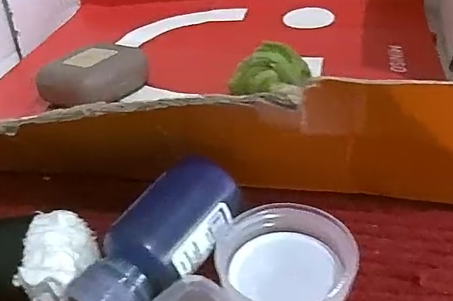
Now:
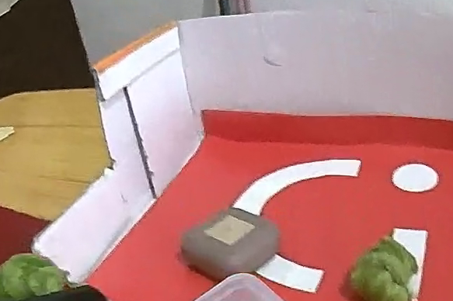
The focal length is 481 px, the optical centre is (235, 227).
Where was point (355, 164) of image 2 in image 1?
[241, 11]
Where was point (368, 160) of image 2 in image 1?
[256, 6]
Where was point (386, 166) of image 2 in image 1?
[276, 10]
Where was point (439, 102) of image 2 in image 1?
out of view
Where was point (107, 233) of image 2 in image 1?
out of view
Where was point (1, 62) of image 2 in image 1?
out of view
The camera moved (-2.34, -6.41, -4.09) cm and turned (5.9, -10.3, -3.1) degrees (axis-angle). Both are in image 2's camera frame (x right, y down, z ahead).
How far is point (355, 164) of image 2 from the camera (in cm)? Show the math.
Same point in image 1: (241, 11)
Lens distortion: too large to triangulate
Depth ~ 34.5 cm
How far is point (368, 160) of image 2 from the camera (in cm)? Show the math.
Same point in image 1: (256, 6)
Lens distortion: too large to triangulate
Depth ~ 34.5 cm
